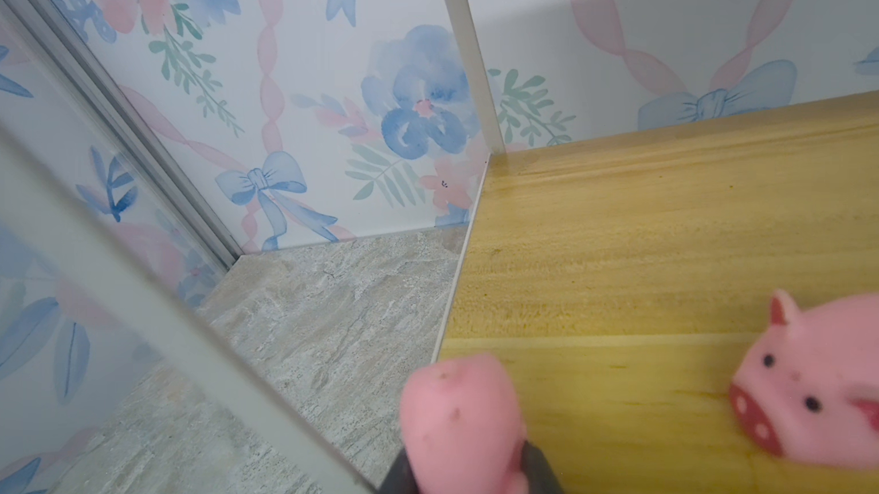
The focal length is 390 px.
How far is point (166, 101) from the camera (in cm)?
49.2
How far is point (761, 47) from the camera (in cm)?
36.4
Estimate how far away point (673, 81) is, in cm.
39.2
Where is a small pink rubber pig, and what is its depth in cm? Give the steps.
Position in the image: (860, 373)
Edges: (849, 467), (865, 294)
Size in the image = √((865 − 849)² + (467 − 294)²) = 174 px
Real size ≈ 3.7 cm
Distance = focal length × real size / size in the image = 390 × 3.7 / 174 = 8.3 cm
